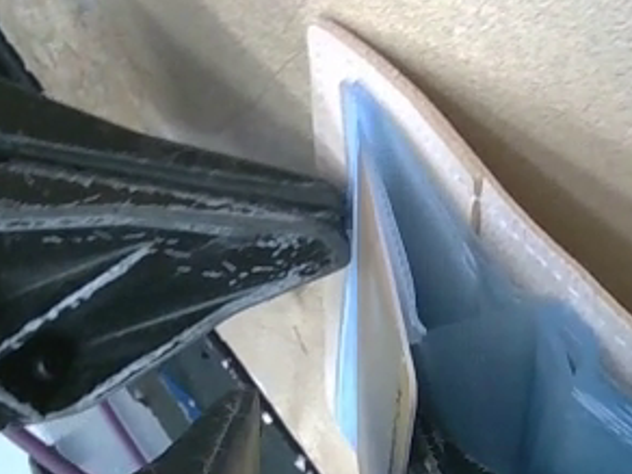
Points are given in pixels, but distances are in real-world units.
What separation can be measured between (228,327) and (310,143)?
0.107 metres

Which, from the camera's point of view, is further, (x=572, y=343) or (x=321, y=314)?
(x=321, y=314)

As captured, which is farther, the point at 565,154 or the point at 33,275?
the point at 33,275

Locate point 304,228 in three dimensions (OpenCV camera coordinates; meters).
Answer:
(-0.002, -0.001, 0.156)

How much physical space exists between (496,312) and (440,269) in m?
0.013

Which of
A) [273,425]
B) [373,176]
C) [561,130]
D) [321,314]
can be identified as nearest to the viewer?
[561,130]

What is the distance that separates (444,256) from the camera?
0.139 metres

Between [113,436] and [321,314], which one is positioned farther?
[113,436]

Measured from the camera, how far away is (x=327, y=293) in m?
0.200

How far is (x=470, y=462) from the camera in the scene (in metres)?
0.103

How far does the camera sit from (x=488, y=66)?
126mm

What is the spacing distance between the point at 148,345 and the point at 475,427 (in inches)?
2.90

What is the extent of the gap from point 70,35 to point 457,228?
0.180 metres

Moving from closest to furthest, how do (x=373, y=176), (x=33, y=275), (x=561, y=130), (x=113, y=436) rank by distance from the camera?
(x=561, y=130) < (x=373, y=176) < (x=33, y=275) < (x=113, y=436)

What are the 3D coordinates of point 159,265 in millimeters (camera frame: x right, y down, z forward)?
(-30, 6, 164)

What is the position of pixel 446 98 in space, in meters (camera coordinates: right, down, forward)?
(0.021, -0.022, 0.137)

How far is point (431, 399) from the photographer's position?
13.7 centimetres

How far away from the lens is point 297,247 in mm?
159

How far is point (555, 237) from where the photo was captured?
129 millimetres

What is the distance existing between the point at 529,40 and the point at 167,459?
2.89 inches

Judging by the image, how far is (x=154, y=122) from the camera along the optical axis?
245mm

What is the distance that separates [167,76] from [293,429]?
0.112 meters

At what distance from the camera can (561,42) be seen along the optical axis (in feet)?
0.371
